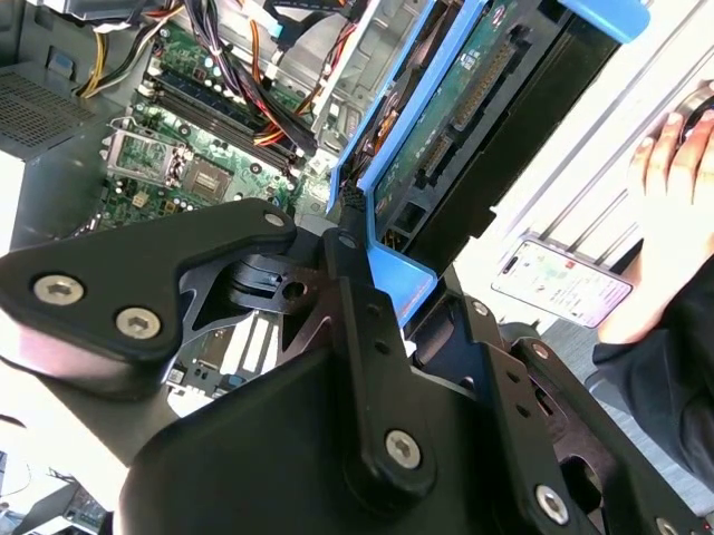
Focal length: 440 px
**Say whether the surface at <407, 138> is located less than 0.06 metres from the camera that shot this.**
Nope.

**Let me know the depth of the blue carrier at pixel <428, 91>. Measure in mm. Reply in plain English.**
The camera is separated from the blue carrier at pixel <428, 91> by 129 millimetres.

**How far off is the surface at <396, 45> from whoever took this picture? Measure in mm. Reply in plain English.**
The camera is separated from the surface at <396, 45> by 388 millimetres.

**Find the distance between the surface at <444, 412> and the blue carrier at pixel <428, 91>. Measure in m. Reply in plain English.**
As the crow flies, the surface at <444, 412> to the blue carrier at pixel <428, 91> is 0.091 metres.

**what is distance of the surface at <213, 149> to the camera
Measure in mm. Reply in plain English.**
Looking through the camera, the surface at <213, 149> is about 430 millimetres away.

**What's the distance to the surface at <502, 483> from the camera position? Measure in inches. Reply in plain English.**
The camera sees the surface at <502, 483> at a depth of 2.7 inches.

